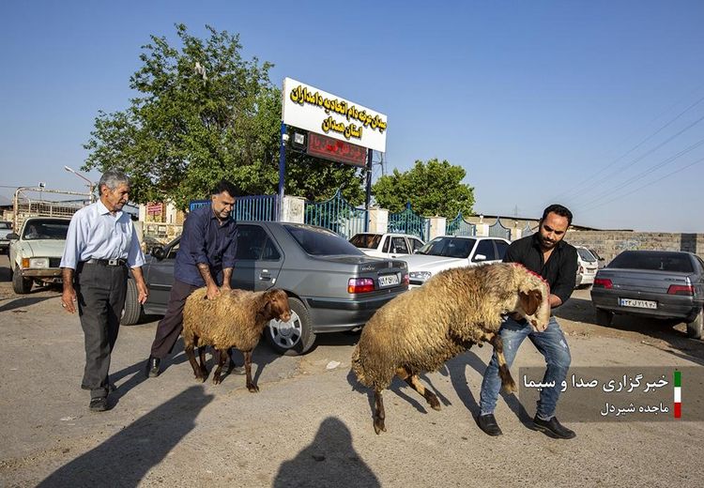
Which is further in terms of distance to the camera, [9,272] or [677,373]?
[9,272]

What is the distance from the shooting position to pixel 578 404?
15.2ft

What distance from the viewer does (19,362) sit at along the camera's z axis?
5199 mm

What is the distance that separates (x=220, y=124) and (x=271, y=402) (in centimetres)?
2170

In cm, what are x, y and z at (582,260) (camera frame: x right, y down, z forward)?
(857, 61, 1650)

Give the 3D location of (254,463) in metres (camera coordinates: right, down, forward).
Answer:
(-0.69, 1.55, 3.14)

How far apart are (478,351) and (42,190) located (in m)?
20.5

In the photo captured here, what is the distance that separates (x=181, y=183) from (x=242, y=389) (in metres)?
18.9

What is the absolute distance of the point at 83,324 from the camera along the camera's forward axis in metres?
3.98

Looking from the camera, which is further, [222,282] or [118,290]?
[222,282]

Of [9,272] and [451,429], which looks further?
[9,272]

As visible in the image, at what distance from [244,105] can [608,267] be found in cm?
1853

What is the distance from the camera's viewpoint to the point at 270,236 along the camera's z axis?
6254mm

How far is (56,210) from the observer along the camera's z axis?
27.6 meters

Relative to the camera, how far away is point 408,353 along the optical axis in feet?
11.8

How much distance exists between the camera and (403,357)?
3.65m

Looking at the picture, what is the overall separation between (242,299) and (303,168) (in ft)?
49.3

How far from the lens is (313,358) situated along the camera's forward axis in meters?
5.94

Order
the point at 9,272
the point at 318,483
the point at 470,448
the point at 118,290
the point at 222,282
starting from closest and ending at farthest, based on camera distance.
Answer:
the point at 318,483 → the point at 470,448 → the point at 118,290 → the point at 222,282 → the point at 9,272

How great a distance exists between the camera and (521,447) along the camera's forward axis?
3578 millimetres

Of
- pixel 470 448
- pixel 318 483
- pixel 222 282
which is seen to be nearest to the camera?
pixel 318 483

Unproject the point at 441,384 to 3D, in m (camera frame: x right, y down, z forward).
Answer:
(1.04, 1.62, 5.12)

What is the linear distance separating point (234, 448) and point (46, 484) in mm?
1171
